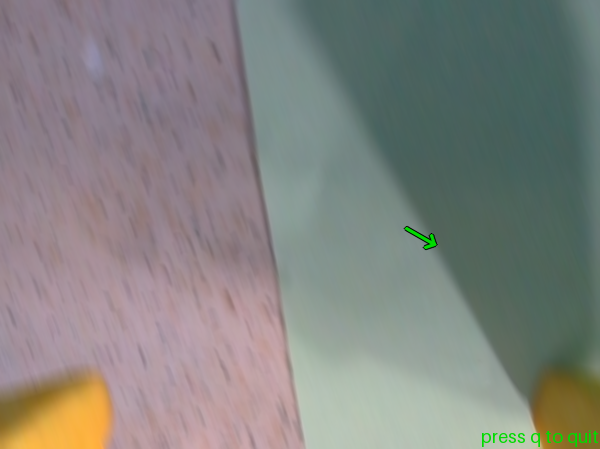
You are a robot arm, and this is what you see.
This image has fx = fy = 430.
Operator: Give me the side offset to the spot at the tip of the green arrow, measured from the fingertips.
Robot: Right by 2.5 cm.
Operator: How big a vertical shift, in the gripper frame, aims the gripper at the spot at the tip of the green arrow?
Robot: Up by 2.9 cm.
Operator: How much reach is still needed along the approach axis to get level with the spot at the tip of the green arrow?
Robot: Roughly 1.6 cm.
